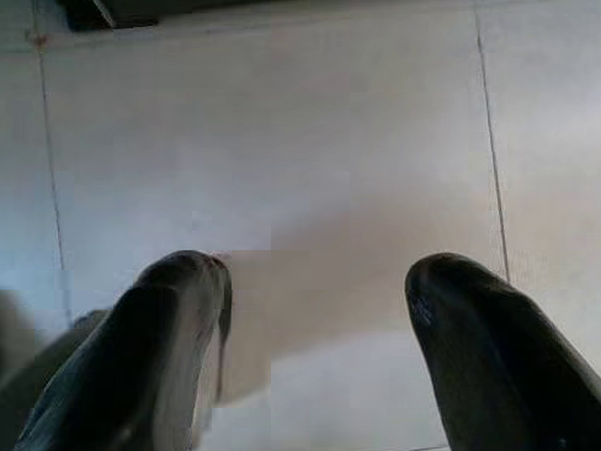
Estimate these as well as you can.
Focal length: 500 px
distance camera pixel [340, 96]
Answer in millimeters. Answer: 610 millimeters from the camera.
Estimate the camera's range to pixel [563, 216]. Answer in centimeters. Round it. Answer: Somewhere near 65 centimeters.
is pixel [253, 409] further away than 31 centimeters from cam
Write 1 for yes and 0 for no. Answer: 1
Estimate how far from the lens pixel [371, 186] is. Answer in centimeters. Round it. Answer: It's 62 centimeters away.
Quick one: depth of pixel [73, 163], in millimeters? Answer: Pixel [73, 163] sits about 587 millimeters away.
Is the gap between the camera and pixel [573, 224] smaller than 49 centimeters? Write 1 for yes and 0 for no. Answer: 0
